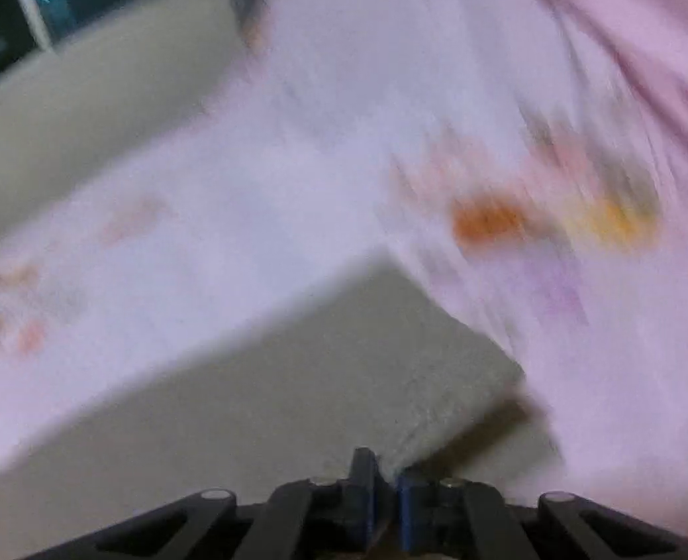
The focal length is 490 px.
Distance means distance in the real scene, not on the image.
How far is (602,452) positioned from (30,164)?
204.9cm

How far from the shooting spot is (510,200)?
31.2cm

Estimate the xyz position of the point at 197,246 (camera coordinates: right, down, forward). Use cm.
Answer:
(-12.8, -3.1, 42.1)

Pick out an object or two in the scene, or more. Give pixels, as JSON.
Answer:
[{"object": "pant leg", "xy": [293, 397]}, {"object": "window", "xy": [2, 20]}]

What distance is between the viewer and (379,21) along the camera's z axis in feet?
1.412

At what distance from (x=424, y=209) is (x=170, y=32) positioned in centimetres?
177.5

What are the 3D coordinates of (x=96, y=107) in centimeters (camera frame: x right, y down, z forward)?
(-95.6, -68.5, 165.5)

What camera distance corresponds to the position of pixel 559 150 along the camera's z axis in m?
0.314

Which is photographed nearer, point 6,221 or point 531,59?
point 531,59

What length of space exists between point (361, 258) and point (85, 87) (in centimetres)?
180.9

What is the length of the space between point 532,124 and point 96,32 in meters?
1.856

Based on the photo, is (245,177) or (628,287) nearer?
(628,287)

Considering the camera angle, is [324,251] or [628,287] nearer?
[628,287]

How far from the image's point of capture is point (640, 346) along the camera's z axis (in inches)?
7.22

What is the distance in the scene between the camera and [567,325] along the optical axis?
8.17 inches

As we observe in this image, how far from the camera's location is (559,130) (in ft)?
1.022

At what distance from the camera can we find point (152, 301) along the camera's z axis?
0.373m

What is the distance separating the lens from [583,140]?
29.7cm
